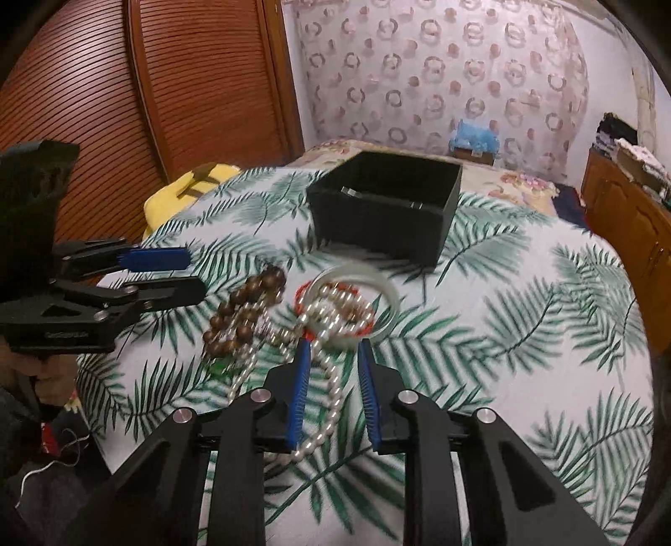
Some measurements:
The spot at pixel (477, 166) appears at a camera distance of 1064 millimetres.
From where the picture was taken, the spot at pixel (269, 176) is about 431 millimetres away.
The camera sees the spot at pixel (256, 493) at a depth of 41 millimetres.
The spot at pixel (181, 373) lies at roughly 169 millimetres from the camera.
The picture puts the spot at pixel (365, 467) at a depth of 115 millimetres.
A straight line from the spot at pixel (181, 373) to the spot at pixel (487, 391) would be 220 millimetres long.
